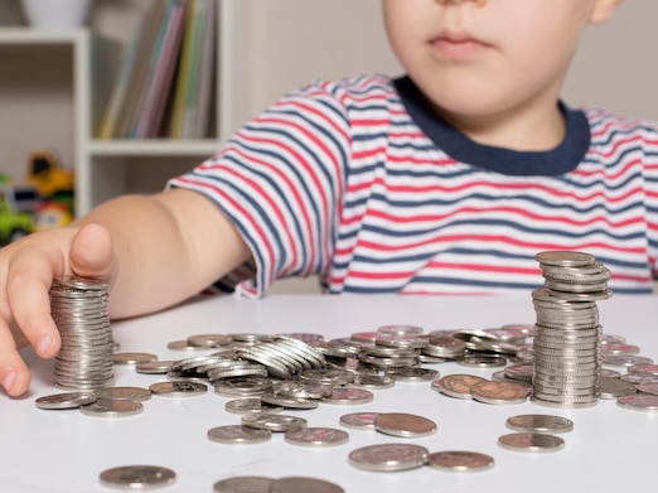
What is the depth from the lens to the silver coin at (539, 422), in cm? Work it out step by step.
Opposite edges: (505, 421), (573, 426)
Physical size parallel to the image plane ~ 3.5 cm
Size in the image = sqrt((573 - 505)**2 + (426 - 421)**2) = 68 px
Focal length ~ 1000 px
Distance from the camera = focal length * physical size / size in the image = 1000 * 3.5 / 68 = 51.5 cm
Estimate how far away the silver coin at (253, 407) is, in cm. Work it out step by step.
Opposite edges: (227, 411), (280, 407)
Physical size parallel to the image plane ~ 3.0 cm
Size in the image = sqrt((280 - 227)**2 + (411 - 407)**2) = 53 px
Distance from the camera = focal length * physical size / size in the image = 1000 * 3.0 / 53 = 56.6 cm
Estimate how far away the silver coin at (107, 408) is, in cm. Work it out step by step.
Opposite edges: (80, 408), (143, 408)
Physical size parallel to the image plane ~ 3.4 cm
Size in the image = 143 - 80 = 63 px
Distance from the camera = focal length * physical size / size in the image = 1000 * 3.4 / 63 = 54.0 cm
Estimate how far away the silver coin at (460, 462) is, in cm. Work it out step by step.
Opposite edges: (427, 460), (494, 461)
Physical size parallel to the image plane ~ 3.0 cm
Size in the image = sqrt((494 - 427)**2 + (461 - 460)**2) = 67 px
Distance from the camera = focal length * physical size / size in the image = 1000 * 3.0 / 67 = 44.8 cm
